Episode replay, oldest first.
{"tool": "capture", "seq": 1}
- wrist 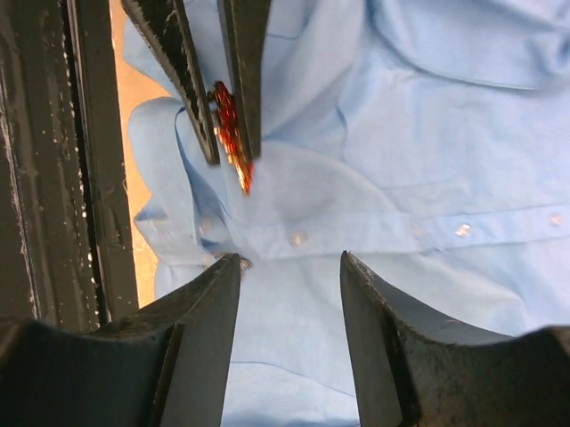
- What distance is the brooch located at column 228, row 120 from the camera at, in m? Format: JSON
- {"estimate_m": 0.136}
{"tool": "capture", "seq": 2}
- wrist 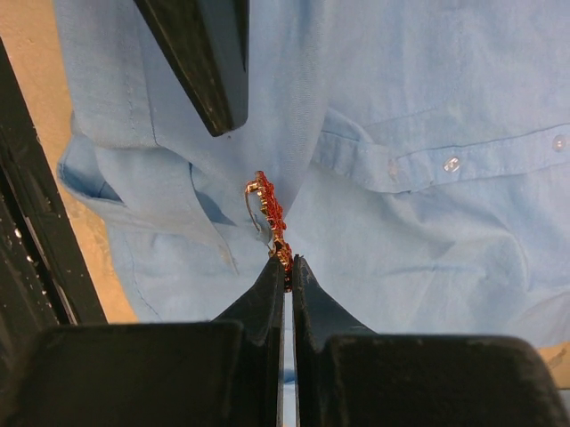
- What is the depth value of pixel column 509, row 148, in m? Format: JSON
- {"estimate_m": 0.266}
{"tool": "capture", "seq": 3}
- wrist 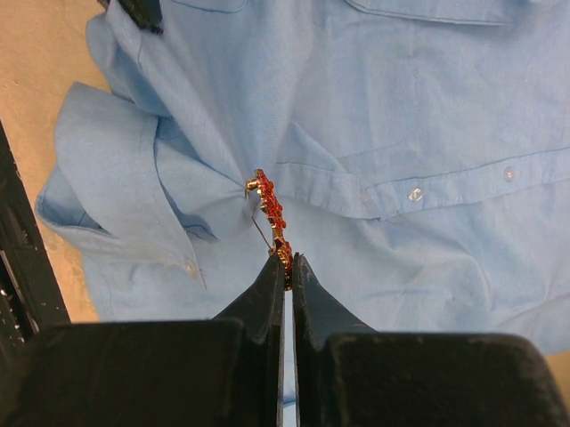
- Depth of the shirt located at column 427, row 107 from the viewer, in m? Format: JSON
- {"estimate_m": 0.271}
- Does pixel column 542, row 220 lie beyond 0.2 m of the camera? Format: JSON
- {"estimate": true}
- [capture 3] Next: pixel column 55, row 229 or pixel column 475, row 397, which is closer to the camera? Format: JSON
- {"estimate": "pixel column 475, row 397"}
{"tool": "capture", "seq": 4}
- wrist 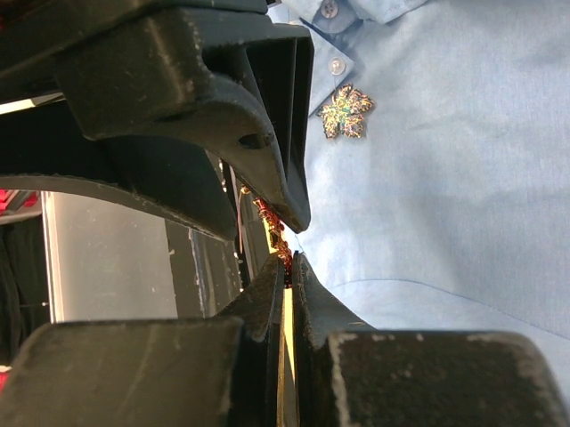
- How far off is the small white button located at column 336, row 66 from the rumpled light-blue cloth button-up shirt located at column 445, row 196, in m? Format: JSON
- {"estimate_m": 0.115}
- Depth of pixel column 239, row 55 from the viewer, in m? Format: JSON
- {"estimate_m": 0.080}
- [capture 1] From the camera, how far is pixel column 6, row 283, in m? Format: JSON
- {"estimate_m": 0.340}
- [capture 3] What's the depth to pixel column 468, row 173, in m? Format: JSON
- {"estimate_m": 0.289}
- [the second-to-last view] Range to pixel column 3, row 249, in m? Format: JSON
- {"estimate_m": 0.280}
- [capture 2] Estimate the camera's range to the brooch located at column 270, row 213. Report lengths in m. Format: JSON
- {"estimate_m": 0.131}
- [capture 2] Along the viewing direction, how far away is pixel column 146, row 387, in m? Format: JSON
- {"estimate_m": 0.030}
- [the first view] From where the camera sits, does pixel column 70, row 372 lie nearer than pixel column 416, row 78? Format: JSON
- {"estimate": true}
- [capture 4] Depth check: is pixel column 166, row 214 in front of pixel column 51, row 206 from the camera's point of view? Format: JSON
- {"estimate": true}
